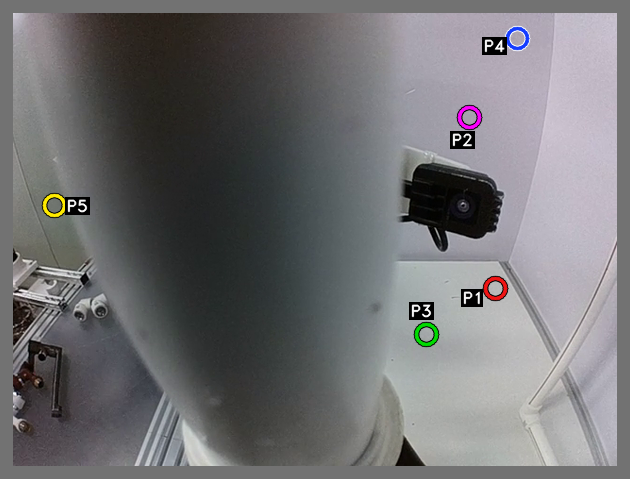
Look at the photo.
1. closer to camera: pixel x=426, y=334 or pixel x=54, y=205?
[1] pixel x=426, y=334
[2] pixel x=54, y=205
[1] pixel x=426, y=334
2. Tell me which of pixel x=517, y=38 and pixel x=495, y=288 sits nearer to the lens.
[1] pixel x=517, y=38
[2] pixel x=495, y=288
[1] pixel x=517, y=38
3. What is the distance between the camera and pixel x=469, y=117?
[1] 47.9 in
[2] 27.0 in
[2] 27.0 in
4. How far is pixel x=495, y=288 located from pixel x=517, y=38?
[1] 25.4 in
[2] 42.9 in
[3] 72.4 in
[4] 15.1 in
[1] 25.4 in
